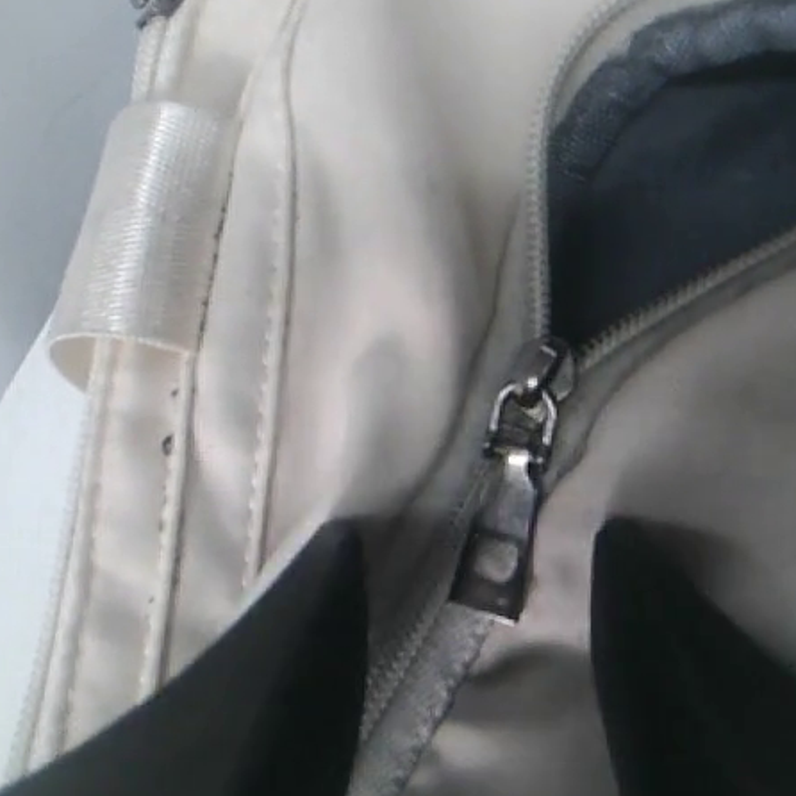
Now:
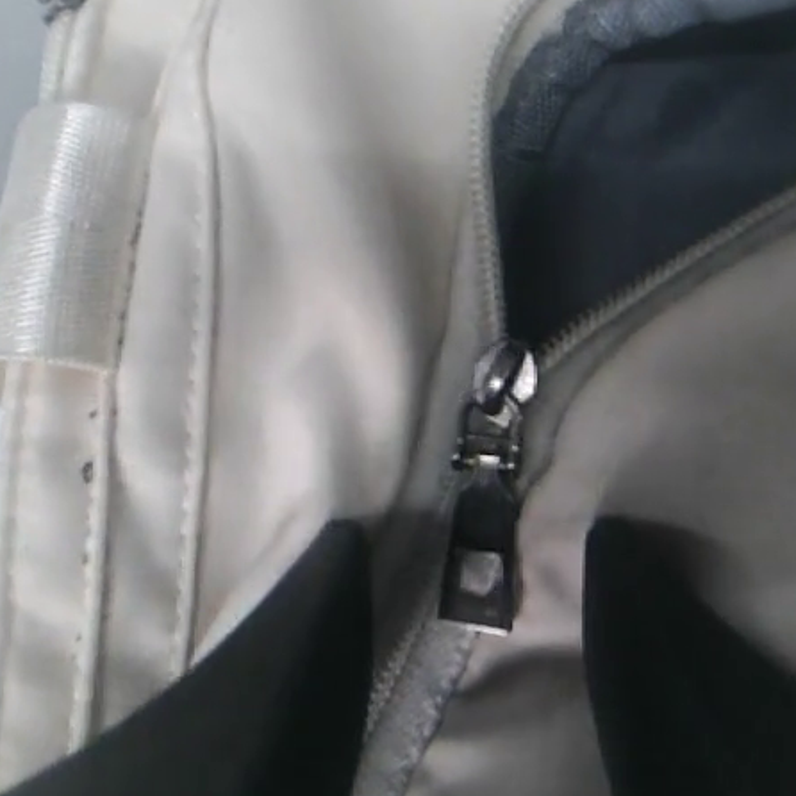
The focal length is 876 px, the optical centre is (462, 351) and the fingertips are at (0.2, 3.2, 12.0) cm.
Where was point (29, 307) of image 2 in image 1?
[121, 290]
